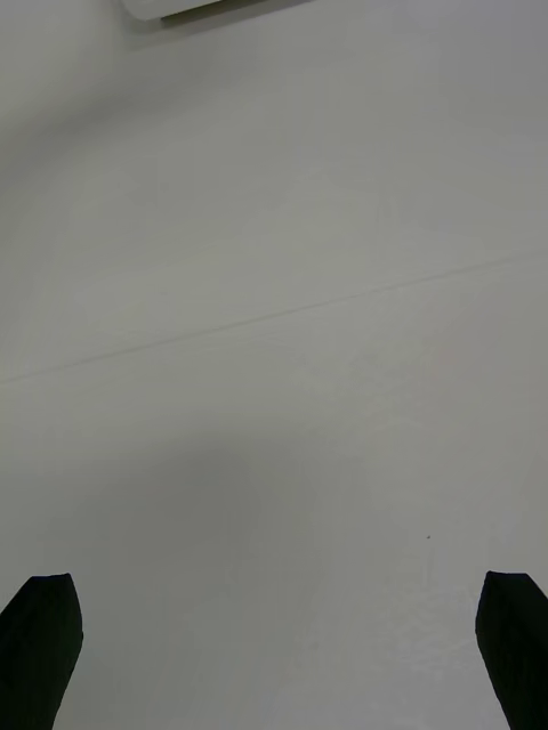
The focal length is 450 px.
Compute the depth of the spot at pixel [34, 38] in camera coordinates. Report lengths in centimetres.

63

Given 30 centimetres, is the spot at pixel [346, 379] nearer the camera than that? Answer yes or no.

no

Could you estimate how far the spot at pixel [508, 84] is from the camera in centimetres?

48

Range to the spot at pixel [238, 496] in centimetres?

34

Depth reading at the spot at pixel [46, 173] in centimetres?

51

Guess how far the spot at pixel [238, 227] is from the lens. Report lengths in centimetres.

45

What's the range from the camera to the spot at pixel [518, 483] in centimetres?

32

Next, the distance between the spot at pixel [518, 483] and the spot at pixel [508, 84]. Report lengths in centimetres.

42

